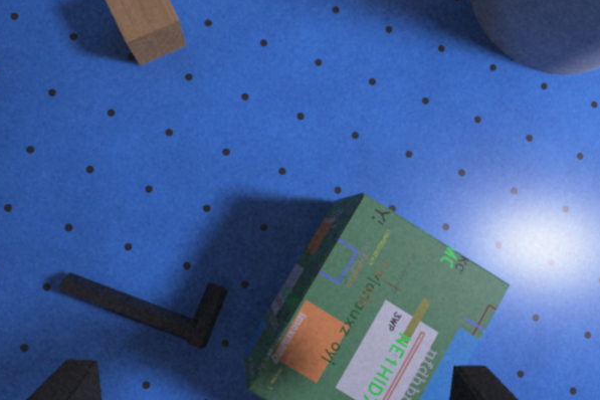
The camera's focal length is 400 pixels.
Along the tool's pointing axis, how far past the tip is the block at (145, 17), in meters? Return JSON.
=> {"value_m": 0.079}
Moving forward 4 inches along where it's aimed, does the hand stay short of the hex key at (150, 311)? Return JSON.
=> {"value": false}
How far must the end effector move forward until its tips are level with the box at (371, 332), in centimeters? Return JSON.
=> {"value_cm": 3.2}
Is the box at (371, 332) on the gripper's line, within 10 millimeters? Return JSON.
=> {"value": false}
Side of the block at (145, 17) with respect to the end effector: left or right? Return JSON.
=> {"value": "left"}
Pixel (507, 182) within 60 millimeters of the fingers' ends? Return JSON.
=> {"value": false}
